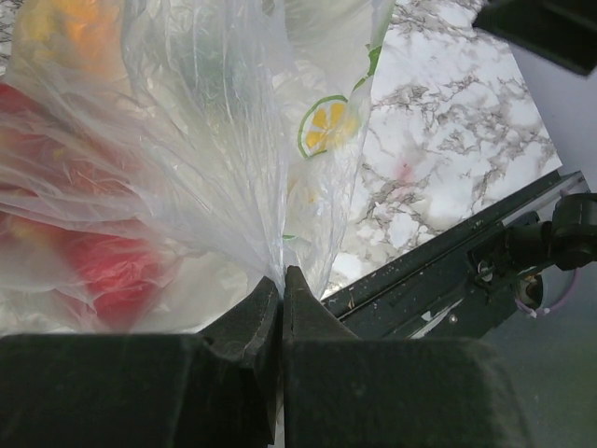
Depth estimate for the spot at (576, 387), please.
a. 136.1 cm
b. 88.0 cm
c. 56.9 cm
c

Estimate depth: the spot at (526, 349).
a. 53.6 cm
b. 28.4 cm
a

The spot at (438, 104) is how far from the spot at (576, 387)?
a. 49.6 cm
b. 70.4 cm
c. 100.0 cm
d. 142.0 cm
a

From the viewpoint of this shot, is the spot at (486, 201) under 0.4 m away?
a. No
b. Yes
a

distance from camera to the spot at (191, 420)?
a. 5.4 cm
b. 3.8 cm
b

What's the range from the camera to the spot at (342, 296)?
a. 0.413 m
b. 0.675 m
a

